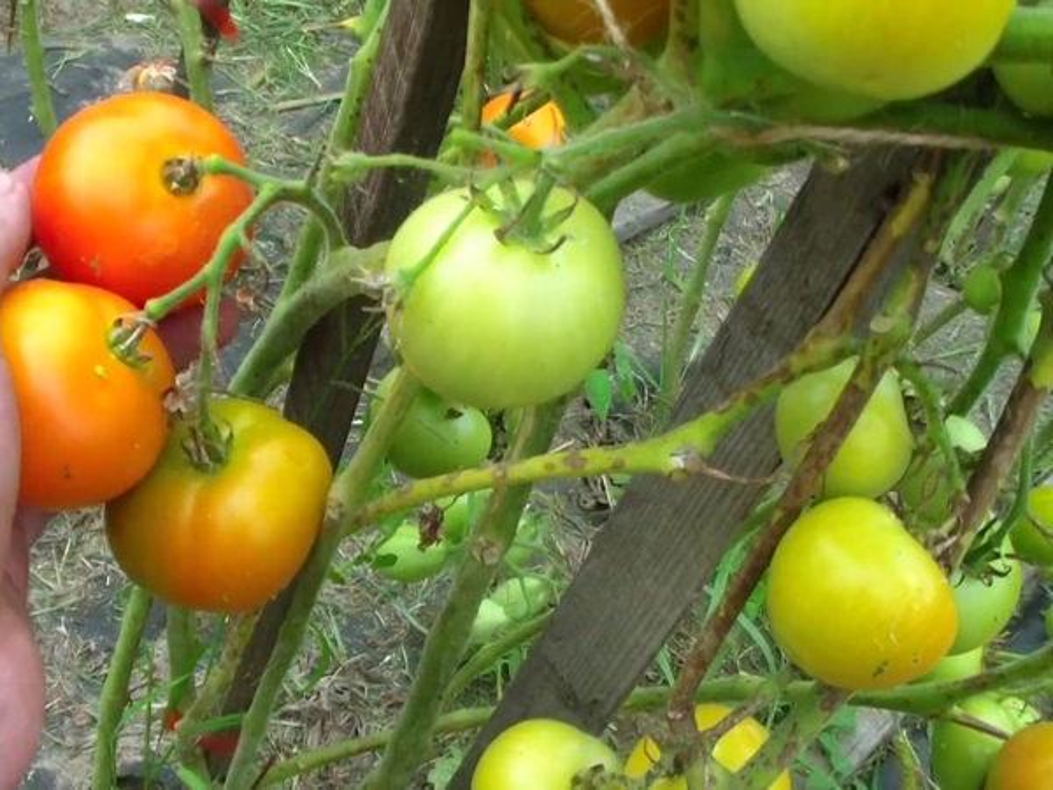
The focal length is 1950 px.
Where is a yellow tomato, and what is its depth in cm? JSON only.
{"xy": [859, 597], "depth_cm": 55.8}
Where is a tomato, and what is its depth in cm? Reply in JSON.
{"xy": [504, 301], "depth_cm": 50.6}
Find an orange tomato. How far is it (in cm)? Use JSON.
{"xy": [79, 394], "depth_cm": 60.7}
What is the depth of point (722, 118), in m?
0.501
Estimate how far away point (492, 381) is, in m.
0.517
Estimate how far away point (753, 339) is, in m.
0.661
